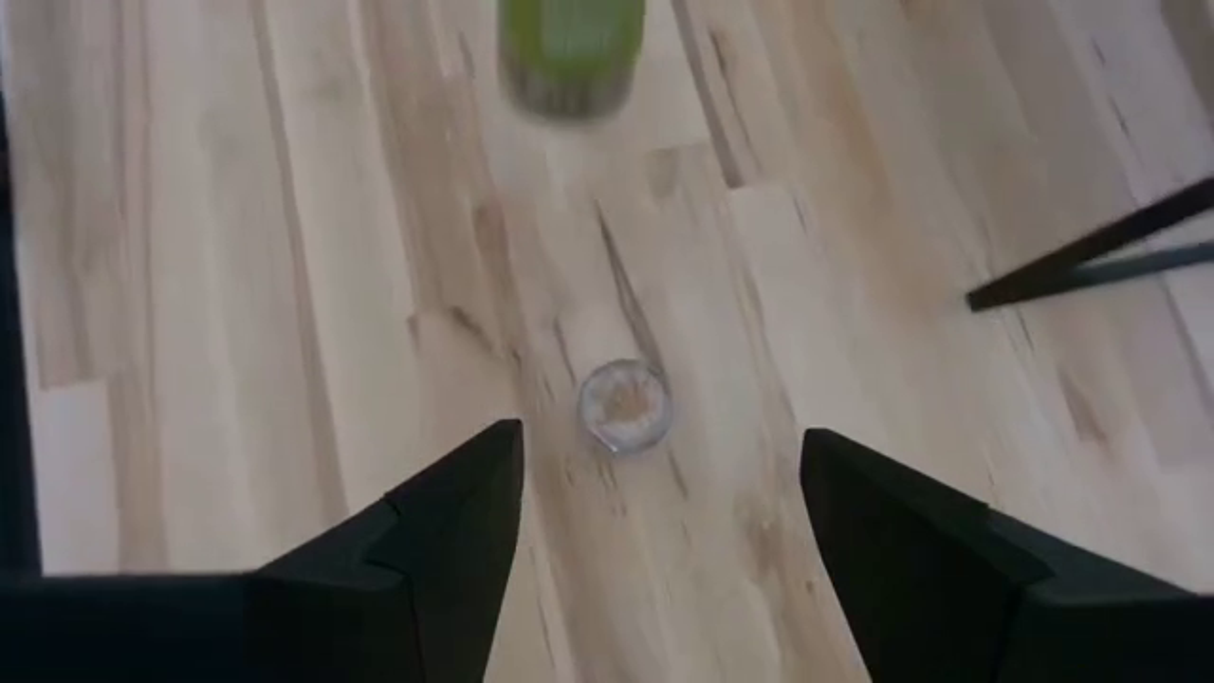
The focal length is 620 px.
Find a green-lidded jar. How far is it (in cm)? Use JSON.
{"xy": [571, 38], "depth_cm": 16.9}
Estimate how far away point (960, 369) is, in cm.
31.4
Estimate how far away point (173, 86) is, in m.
0.329
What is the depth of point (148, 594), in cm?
3.5
